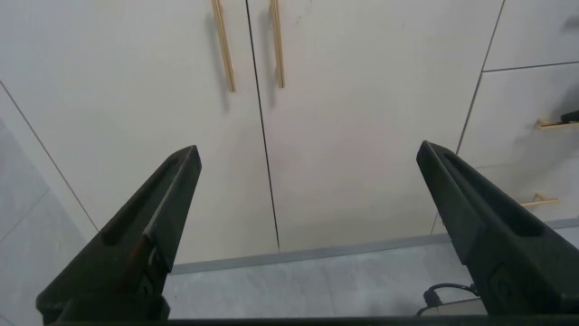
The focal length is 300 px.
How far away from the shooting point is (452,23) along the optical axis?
1.618 ft

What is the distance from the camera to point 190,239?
0.736 metres

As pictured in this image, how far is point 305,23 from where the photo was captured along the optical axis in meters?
0.472

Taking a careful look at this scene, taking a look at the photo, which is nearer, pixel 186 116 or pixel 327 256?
pixel 186 116

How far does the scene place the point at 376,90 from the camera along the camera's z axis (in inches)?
21.69

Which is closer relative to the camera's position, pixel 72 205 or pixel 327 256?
pixel 72 205

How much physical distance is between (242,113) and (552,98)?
63.5cm

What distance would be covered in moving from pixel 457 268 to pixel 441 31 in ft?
2.176

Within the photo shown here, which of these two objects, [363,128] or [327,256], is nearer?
[363,128]

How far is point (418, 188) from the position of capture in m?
0.704

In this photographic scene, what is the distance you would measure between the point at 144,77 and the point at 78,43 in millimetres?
104

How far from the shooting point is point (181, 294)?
827 millimetres

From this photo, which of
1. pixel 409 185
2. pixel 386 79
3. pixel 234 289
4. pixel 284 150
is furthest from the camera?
pixel 234 289

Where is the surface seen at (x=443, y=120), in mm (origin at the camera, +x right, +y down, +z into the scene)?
(318, -97, 603)

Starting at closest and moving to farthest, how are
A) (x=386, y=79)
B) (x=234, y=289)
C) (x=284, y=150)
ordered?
1. (x=386, y=79)
2. (x=284, y=150)
3. (x=234, y=289)

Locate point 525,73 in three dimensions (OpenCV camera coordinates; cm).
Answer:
(45.5, -18.2, 56.2)

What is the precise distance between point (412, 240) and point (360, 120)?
48.2 centimetres

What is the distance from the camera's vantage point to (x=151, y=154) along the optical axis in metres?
0.585

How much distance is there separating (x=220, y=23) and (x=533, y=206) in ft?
2.940

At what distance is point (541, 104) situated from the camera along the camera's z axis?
60.8cm

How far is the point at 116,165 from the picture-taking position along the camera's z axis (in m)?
0.592

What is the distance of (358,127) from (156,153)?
406 millimetres

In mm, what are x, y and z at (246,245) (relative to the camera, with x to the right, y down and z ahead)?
(-110, 202, 772)
